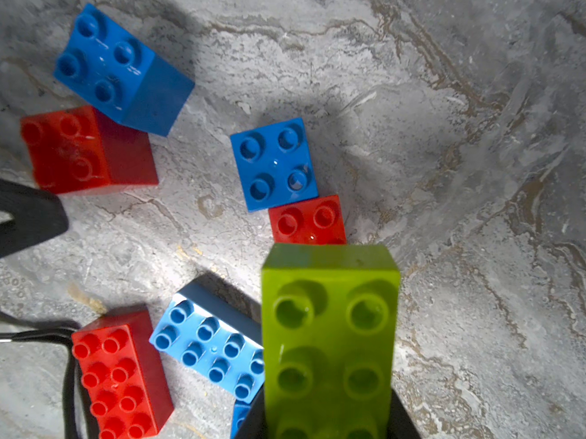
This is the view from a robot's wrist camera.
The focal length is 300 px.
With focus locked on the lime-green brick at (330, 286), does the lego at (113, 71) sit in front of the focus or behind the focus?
behind the focus
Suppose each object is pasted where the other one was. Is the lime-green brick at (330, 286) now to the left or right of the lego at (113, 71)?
left
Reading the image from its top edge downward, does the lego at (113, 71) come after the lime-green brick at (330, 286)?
no
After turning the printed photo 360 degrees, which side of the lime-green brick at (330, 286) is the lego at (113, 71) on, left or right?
left
